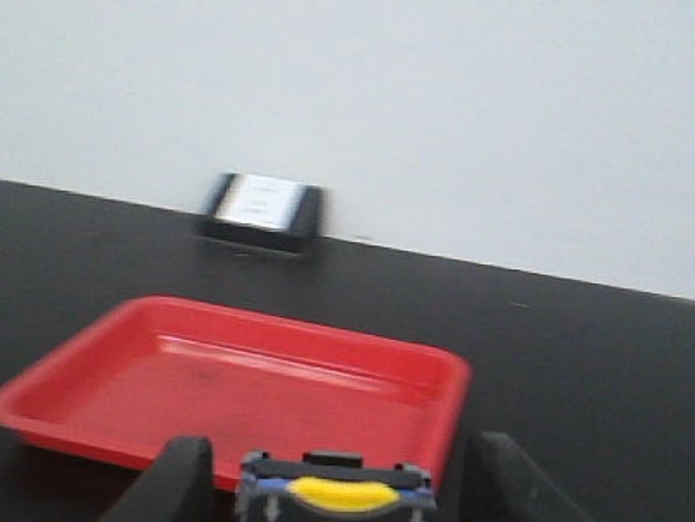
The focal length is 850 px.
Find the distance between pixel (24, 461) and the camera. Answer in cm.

About 61.4 cm from the camera.

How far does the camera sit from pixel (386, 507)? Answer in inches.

Close to 4.2 in.

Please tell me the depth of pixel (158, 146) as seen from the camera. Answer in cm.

It's 120.2 cm away.

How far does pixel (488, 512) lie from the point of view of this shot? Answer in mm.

Around 102 mm.

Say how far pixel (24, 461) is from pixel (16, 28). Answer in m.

0.788 m or so.

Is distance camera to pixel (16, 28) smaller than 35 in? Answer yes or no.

no

